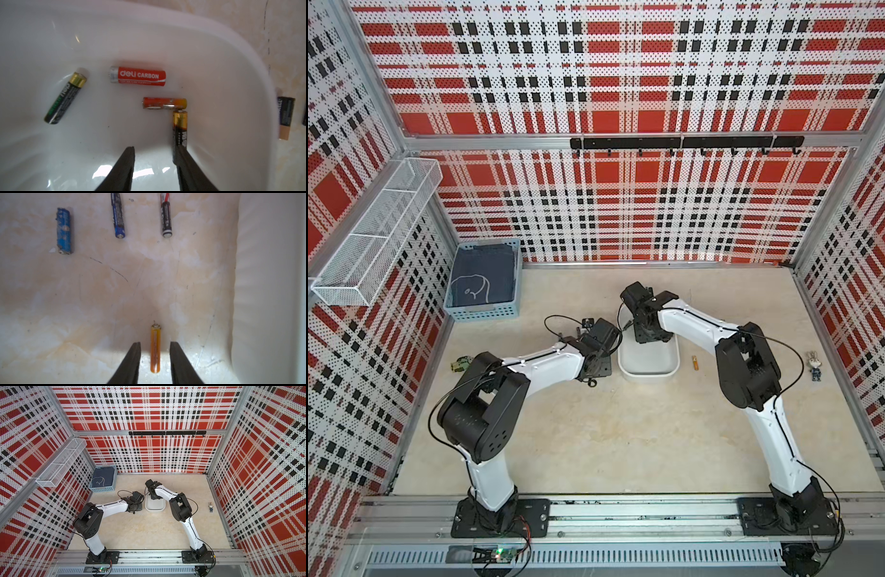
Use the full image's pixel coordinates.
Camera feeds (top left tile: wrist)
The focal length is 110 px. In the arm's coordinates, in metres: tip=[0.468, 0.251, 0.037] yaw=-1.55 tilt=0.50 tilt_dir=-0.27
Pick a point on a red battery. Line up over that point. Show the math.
Red battery: at (137, 77)
Where the gripper would land: (151, 146)
Error right in the picture ≈ -0.016 m
Error up in the picture ≈ 0.063 m
Picture right, in the arm's axes = (cos(yaw), sin(yaw)) = (cos(-1.55), sin(-1.55)) = (0.021, -1.000)
Picture up, in the arm's axes = (-sin(yaw), cos(yaw)) = (1.000, 0.021)
Move = error right * picture right + error up * picture up = -0.016 * (0.021, -1.000) + 0.063 * (1.000, 0.021) = (0.063, 0.017) m
Target = tip + move = (0.468, 0.251) + (0.063, 0.017) = (0.531, 0.268) m
Length of the move = sqrt(0.063^2 + 0.017^2) = 0.065 m
Lined up before the move (within 0.02 m)? 0.065 >= 0.02, so no
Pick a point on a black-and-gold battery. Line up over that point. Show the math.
Black-and-gold battery: at (179, 130)
Where the gripper would land: (151, 146)
Error right in the picture ≈ 0.025 m
Error up in the picture ≈ 0.018 m
Picture right, in the arm's axes = (cos(yaw), sin(yaw)) = (cos(-1.55), sin(-1.55)) = (0.021, -1.000)
Picture up, in the arm's axes = (-sin(yaw), cos(yaw)) = (1.000, 0.021)
Move = error right * picture right + error up * picture up = 0.025 * (0.021, -1.000) + 0.018 * (1.000, 0.021) = (0.019, -0.025) m
Target = tip + move = (0.468, 0.251) + (0.019, -0.025) = (0.487, 0.226) m
Length of the move = sqrt(0.019^2 + (-0.025)^2) = 0.031 m
Lined up before the move (within 0.02 m)? 0.031 >= 0.02, so no
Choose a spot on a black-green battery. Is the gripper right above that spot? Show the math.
Black-green battery: at (65, 100)
Where the gripper would land: (151, 146)
Error right in the picture ≈ -0.074 m
Error up in the picture ≈ 0.045 m
Picture right, in the arm's axes = (cos(yaw), sin(yaw)) = (cos(-1.55), sin(-1.55)) = (0.021, -1.000)
Picture up, in the arm's axes = (-sin(yaw), cos(yaw)) = (1.000, 0.021)
Move = error right * picture right + error up * picture up = -0.074 * (0.021, -1.000) + 0.045 * (1.000, 0.021) = (0.043, 0.075) m
Target = tip + move = (0.468, 0.251) + (0.043, 0.075) = (0.511, 0.326) m
Length of the move = sqrt(0.043^2 + 0.075^2) = 0.086 m
Lined up (within 0.02 m)? 0.086 >= 0.02, so no
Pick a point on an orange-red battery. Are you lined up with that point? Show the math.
Orange-red battery: at (164, 103)
Where the gripper would land: (151, 146)
Error right in the picture ≈ 0.011 m
Error up in the picture ≈ 0.043 m
Picture right, in the arm's axes = (cos(yaw), sin(yaw)) = (cos(-1.55), sin(-1.55)) = (0.021, -1.000)
Picture up, in the arm's axes = (-sin(yaw), cos(yaw)) = (1.000, 0.021)
Move = error right * picture right + error up * picture up = 0.011 * (0.021, -1.000) + 0.043 * (1.000, 0.021) = (0.043, -0.010) m
Target = tip + move = (0.468, 0.251) + (0.043, -0.010) = (0.511, 0.241) m
Length of the move = sqrt(0.043^2 + (-0.010)^2) = 0.044 m
Lined up (within 0.02 m)? 0.044 >= 0.02, so no
